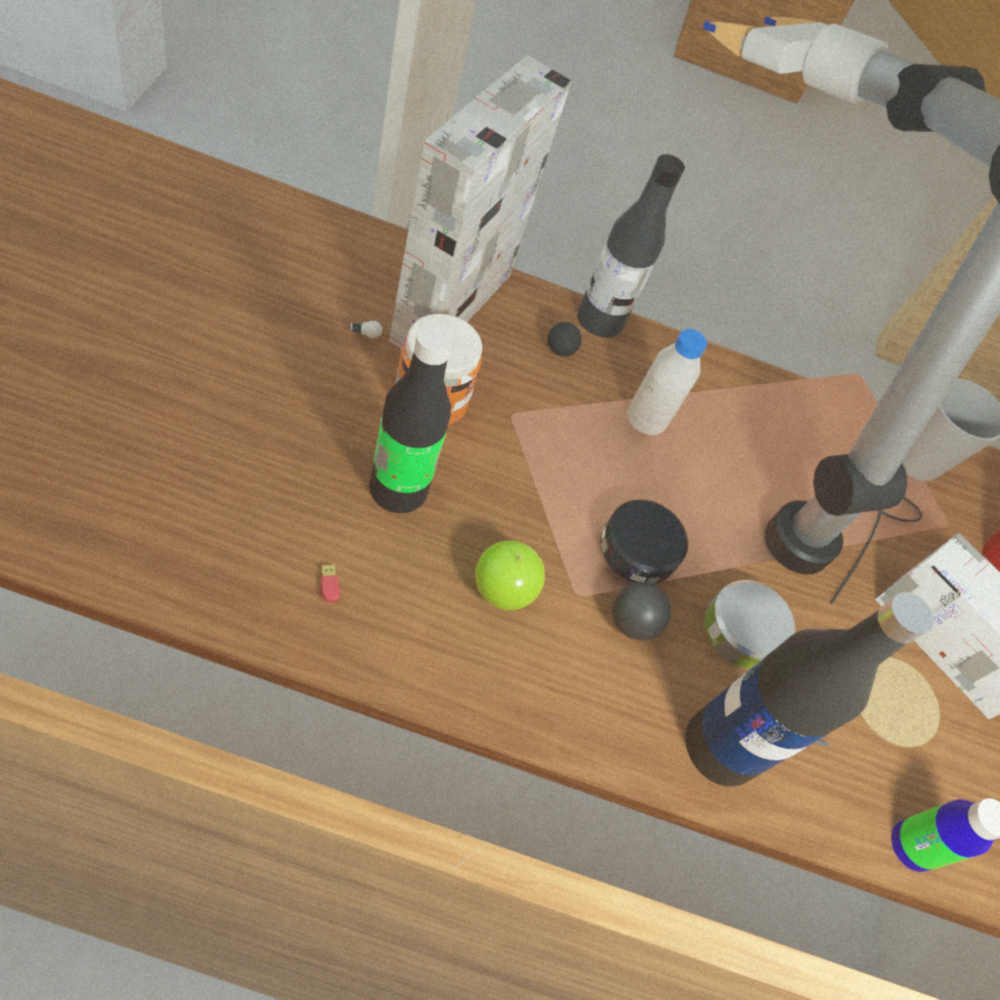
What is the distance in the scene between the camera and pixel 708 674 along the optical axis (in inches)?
35.30

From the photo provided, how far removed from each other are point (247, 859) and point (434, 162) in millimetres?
589

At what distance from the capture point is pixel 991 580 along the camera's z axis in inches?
36.03

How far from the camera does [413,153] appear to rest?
2.204 meters

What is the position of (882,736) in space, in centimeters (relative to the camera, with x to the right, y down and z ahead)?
(37.5, 23.2, 89.9)

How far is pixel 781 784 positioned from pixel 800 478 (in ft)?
1.192

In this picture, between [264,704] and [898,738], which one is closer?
[898,738]

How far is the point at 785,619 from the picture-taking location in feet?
2.979

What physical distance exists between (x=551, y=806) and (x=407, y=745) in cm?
29.9

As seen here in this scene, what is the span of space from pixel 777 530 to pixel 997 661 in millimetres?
243

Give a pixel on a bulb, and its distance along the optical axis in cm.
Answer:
(368, 329), 101.0 cm

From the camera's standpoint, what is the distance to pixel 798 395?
112.6 cm

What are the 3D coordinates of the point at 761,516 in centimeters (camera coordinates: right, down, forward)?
(28.9, 1.8, 101.3)

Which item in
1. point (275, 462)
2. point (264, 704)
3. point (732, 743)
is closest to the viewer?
point (732, 743)

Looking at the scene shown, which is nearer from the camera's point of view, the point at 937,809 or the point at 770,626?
the point at 937,809

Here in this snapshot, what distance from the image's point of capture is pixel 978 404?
1059mm

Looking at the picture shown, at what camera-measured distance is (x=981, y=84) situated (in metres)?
0.860

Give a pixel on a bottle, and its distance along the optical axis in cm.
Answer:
(667,383), 96.7 cm

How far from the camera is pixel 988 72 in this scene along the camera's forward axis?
135.19 inches
